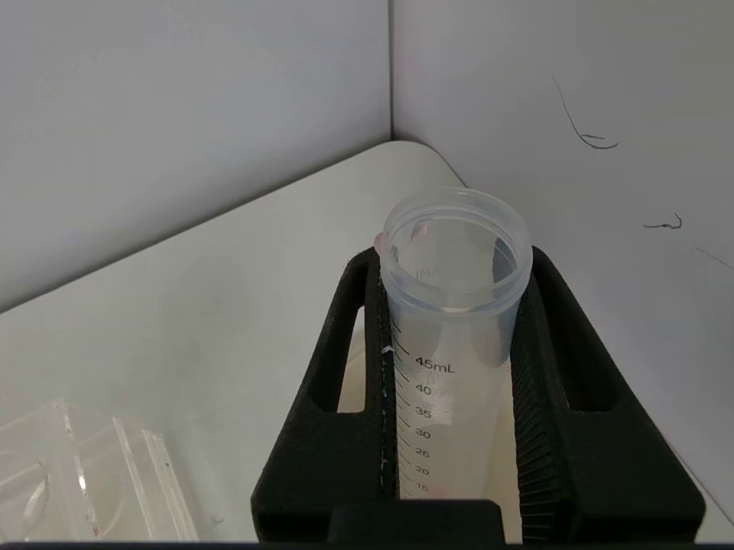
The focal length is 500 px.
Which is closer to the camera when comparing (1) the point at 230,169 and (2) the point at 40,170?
(2) the point at 40,170

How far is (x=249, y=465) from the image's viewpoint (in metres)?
0.223

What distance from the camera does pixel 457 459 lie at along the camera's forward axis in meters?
0.135

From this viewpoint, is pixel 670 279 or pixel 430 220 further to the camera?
pixel 670 279

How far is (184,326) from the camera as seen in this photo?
0.842 feet

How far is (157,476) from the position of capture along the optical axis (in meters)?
0.216

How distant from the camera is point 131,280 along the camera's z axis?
0.272m

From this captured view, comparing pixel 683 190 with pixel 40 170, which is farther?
pixel 40 170

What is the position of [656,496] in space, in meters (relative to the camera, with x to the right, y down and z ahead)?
(0.040, 0.031, 0.065)

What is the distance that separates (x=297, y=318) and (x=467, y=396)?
0.149 m

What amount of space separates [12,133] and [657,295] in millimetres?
256

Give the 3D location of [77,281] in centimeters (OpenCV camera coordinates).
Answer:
(-15.3, 0.4, 27.5)

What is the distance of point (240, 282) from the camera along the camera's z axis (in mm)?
266

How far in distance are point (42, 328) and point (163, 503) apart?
116 mm

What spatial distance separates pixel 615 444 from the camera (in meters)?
0.073

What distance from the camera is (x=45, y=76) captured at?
199mm

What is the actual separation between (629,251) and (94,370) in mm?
243

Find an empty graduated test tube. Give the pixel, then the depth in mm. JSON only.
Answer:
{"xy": [449, 336], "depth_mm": 105}
